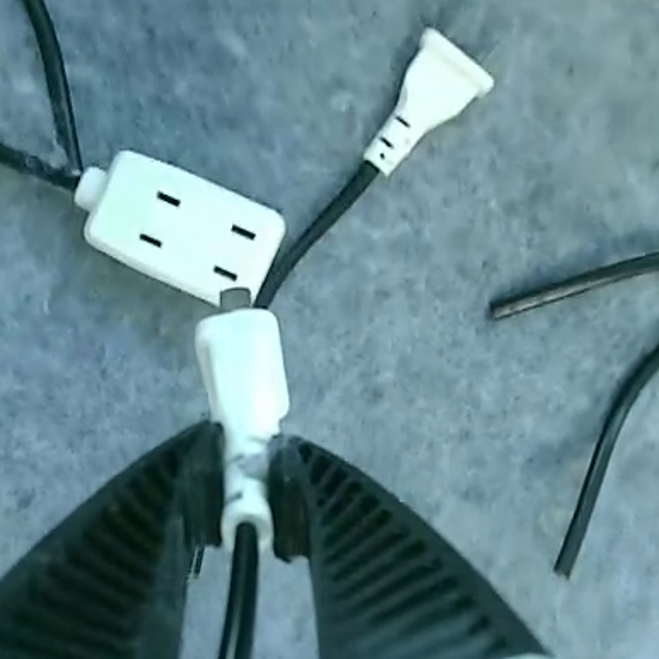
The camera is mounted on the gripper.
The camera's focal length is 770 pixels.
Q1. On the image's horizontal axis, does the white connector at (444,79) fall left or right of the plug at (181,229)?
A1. right

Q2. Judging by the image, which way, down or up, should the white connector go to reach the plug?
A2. down

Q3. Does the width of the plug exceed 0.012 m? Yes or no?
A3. yes

